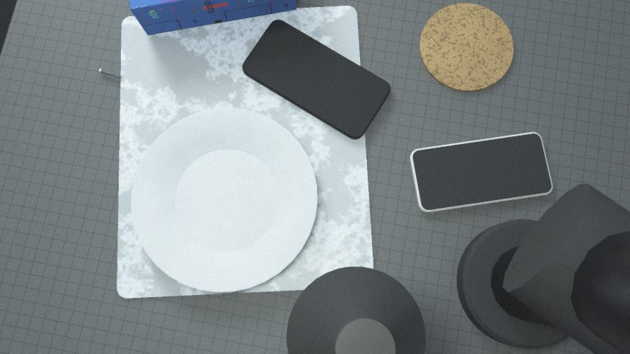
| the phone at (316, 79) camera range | 63.6 cm. |
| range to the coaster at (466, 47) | 64.8 cm. |
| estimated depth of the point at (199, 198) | 61.7 cm. |
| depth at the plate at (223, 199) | 61.6 cm. |
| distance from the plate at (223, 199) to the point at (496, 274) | 28.4 cm. |
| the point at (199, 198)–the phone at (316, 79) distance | 18.1 cm. |
